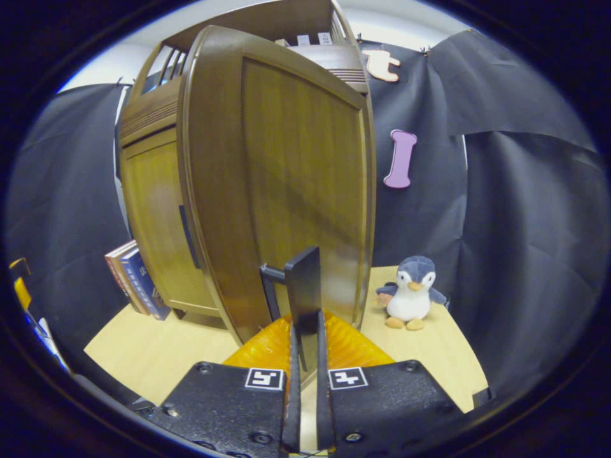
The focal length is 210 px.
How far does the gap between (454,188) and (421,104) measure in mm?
503

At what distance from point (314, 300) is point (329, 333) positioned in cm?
2.8

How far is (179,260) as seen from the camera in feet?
1.316

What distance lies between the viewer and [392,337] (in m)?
0.429

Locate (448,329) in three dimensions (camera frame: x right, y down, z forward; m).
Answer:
(0.400, 0.316, 0.392)

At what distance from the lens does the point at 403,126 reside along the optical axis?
2.380ft

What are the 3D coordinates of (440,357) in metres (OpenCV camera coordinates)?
(0.330, 0.352, 0.313)

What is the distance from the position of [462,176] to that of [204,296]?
3.884ft

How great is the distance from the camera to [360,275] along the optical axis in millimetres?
359

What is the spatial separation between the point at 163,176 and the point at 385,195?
826 mm

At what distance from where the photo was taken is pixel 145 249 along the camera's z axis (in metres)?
0.404

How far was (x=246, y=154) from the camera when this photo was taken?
128mm

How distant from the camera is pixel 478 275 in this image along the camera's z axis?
636 mm

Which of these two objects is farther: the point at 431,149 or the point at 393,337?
the point at 431,149

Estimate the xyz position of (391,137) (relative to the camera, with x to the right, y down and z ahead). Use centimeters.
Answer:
(37.3, -45.9, 74.5)

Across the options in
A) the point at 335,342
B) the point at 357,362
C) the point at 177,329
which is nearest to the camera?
the point at 357,362

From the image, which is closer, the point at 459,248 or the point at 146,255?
the point at 146,255

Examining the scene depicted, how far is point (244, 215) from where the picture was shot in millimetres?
136

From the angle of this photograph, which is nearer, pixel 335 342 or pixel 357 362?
pixel 357 362

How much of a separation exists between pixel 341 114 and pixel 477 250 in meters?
0.890

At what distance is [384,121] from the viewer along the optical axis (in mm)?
724

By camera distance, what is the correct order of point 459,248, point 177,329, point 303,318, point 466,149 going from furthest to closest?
1. point 459,248
2. point 466,149
3. point 177,329
4. point 303,318
